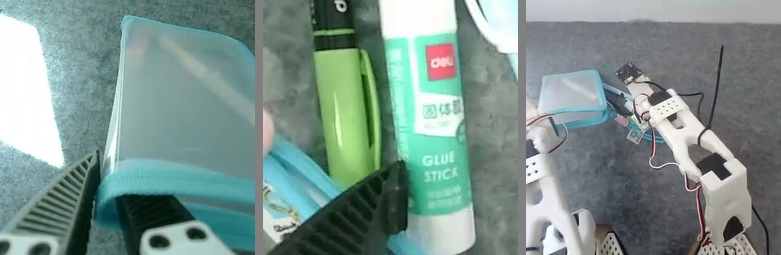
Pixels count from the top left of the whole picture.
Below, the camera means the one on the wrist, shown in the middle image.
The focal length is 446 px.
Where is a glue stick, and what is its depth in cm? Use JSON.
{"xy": [424, 97], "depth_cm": 12.2}
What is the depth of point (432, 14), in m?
0.120
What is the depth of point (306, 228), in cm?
9.9
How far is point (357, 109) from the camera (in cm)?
12.6
